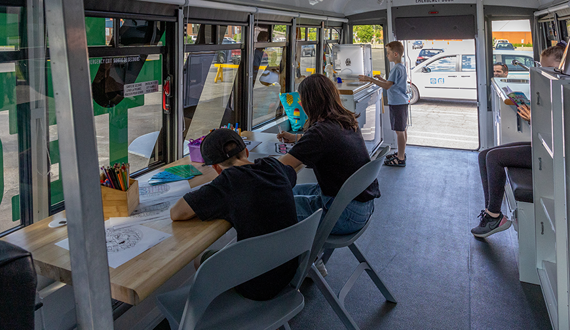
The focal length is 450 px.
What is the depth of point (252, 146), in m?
3.15
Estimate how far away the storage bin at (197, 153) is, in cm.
271.5
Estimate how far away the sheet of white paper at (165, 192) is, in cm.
218.9
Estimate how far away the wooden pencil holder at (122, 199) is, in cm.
183.1
